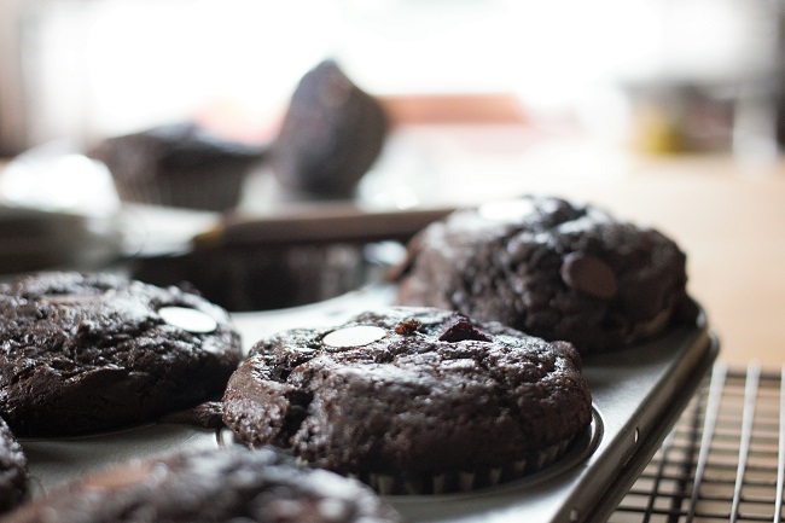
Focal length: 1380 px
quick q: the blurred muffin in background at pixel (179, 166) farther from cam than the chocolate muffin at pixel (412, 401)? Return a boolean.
True
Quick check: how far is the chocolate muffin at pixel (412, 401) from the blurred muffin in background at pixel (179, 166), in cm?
41.1 cm
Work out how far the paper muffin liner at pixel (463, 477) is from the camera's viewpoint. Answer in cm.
29.3 cm
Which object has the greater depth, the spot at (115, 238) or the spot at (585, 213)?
The spot at (115, 238)
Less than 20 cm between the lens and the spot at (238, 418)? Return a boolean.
False
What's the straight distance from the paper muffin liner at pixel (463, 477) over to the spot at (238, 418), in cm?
5.4 cm
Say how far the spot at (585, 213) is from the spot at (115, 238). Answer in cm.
18.3 cm
